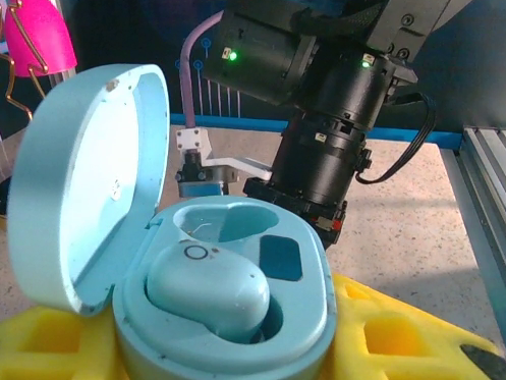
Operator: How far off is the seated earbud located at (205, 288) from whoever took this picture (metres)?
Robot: Estimated at 0.066 m.
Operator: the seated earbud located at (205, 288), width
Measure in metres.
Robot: The seated earbud located at (205, 288): about 0.014 m.
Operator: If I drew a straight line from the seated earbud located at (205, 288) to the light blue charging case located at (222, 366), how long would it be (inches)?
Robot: About 0.5 in apart.
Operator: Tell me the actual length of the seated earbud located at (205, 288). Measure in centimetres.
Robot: Somewhere around 2.2 cm.
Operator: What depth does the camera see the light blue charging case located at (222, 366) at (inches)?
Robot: Its depth is about 2.4 in.
